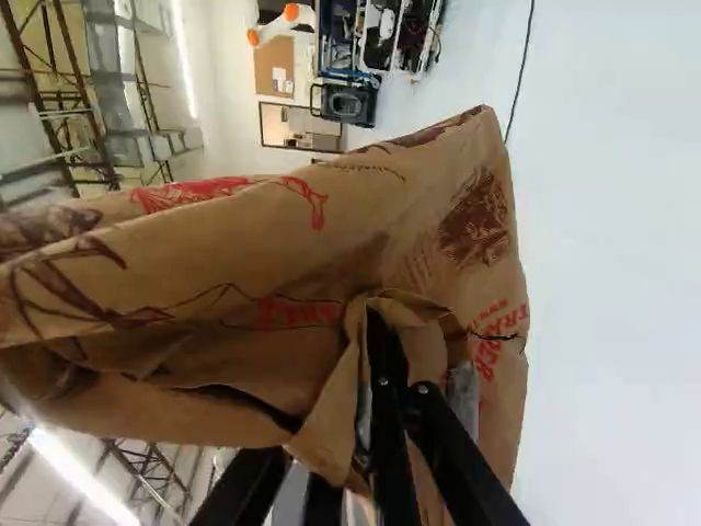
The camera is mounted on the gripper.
Question: Could you estimate how far the spot at pixel 547,503 is from the camera?
Answer: Looks like 96.5cm.

Question: How far from the spot at pixel 428,44 is the spot at pixel 460,495?
Answer: About 262.1cm.

Question: How far off is the spot at pixel 472,13 from the spot at pixel 620,267?
Answer: 171.0cm

Question: Need depth of the spot at pixel 540,344 from the camera.
Answer: Roughly 103.0cm from the viewpoint.

Question: Check which of the spot at pixel 638,124 and the spot at pixel 460,495 is farther from the camera.
Answer: The spot at pixel 638,124 is deeper.

Question: I need the actual distance from the spot at pixel 547,503 to the spot at pixel 638,124, not the on-screen one.
Answer: Close to 133.2cm.

Question: i need the depth for the spot at pixel 428,44
Answer: 193.5cm.

Question: Can you tell how far the spot at pixel 472,13 is from the camera?
Answer: It's about 151.6cm away.

